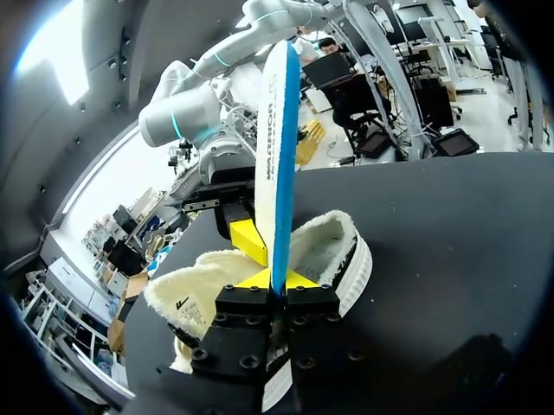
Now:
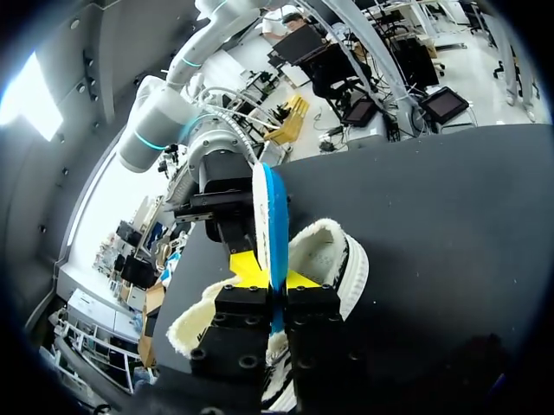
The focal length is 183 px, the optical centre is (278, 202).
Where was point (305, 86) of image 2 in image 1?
[326, 112]
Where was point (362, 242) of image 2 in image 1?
[367, 240]
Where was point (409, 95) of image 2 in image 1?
[423, 133]
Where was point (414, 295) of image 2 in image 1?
[413, 294]
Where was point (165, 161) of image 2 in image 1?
[177, 157]
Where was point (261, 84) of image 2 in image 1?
hidden
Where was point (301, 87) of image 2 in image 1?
[321, 113]
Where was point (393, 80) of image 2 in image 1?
[410, 117]
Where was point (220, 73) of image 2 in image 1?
[246, 85]
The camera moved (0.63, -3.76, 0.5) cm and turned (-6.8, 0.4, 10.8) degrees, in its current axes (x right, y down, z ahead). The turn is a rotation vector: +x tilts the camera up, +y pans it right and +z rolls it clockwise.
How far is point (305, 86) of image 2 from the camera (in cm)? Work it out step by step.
Same point in image 1: (326, 112)
Lens distortion: too large to triangulate
Depth by eye ≈ 335.0 cm
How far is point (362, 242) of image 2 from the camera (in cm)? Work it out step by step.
Same point in image 1: (367, 240)
Lens distortion: too large to triangulate
Depth by eye ≈ 17.4 cm
